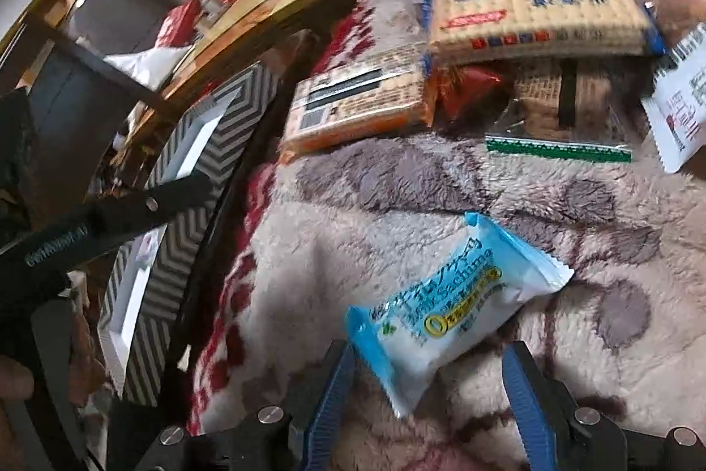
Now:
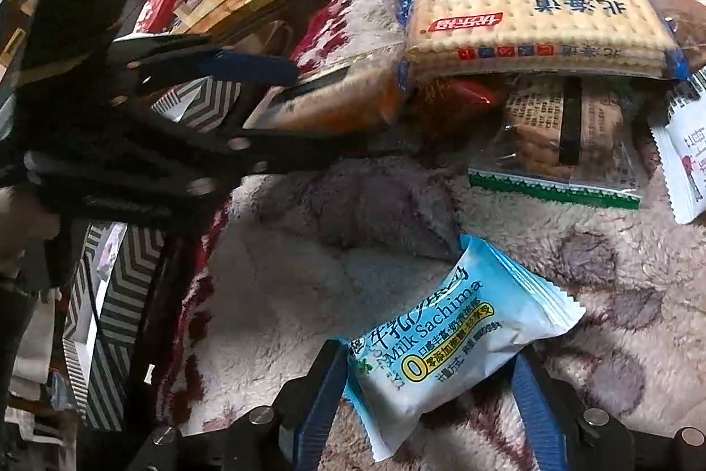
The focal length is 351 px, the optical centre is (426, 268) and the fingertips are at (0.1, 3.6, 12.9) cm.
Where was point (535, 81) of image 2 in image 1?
[538, 65]
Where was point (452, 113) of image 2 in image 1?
[469, 94]
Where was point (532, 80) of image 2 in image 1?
[535, 64]
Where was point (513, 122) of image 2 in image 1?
[519, 96]
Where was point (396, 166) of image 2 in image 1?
[424, 142]
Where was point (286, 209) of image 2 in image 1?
[328, 183]
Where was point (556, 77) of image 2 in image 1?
[554, 60]
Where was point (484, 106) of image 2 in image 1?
[495, 85]
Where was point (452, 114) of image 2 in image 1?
[469, 95]
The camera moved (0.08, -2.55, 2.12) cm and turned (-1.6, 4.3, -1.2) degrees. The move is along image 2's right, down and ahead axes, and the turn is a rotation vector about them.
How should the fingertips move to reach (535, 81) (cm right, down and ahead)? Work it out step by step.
Match in image 1: (538, 65)
Lens distortion: too large to triangulate
Depth by eye ≈ 12.6 cm
Right of the camera ≈ 4.6 cm
Down from the camera ≈ -7.8 cm
From the fingertips = (right, down, depth) - fingertips = (4.6, -7.8, 12.6) - (0.1, 3.6, 12.9) = (4.5, -11.4, -0.3) cm
If I closed now, would that point be between the fingertips? no
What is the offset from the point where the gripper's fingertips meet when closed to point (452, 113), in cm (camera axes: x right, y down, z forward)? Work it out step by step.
Match in image 1: (469, 94)
Lens distortion: too large to triangulate
Depth by eye ≈ 12.5 cm
Right of the camera ≈ 1.0 cm
Down from the camera ≈ -5.9 cm
From the fingertips = (right, down, depth) - fingertips = (1.0, -5.9, 12.5) - (0.1, 3.6, 12.9) = (0.9, -9.5, -0.4) cm
If I closed now, would that point be between the fingertips? no
